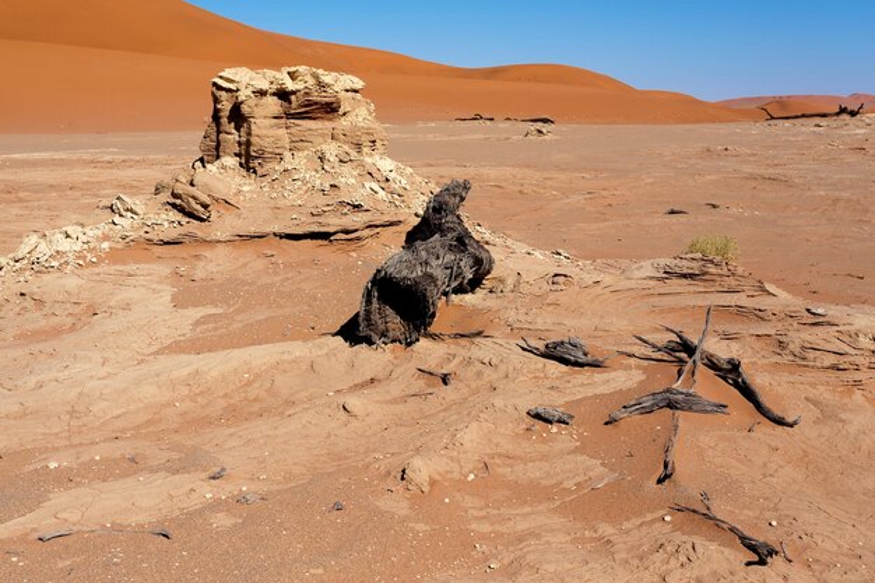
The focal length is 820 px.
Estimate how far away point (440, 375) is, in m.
5.746
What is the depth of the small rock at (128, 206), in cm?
896.1
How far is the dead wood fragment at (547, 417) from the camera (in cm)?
500.0
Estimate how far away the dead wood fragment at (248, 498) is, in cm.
435.2
